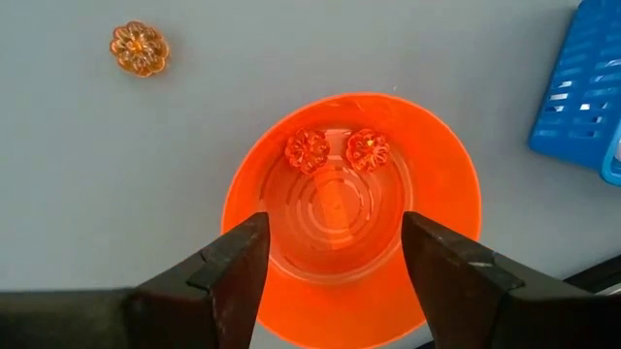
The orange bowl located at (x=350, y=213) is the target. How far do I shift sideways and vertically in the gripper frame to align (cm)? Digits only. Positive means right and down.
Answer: (1.4, 2.8)
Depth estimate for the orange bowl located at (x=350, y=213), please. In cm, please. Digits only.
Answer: 18.0
